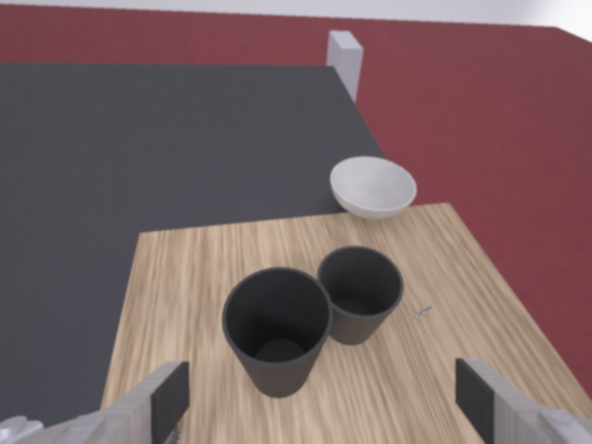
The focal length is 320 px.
**Which one is more in the foreground, point (179, 103) or the cup @ (359, 291)?
A. the cup @ (359, 291) B. point (179, 103)**
A.

**What is the true 3D distance from the cup @ (359, 291) to point (191, 353)?
A. 391 mm B. 181 mm**
B.

**From the camera's point of view, which is nearer: the bowl @ (372, 187) or point (6, 342)?
A. point (6, 342) B. the bowl @ (372, 187)**
A.

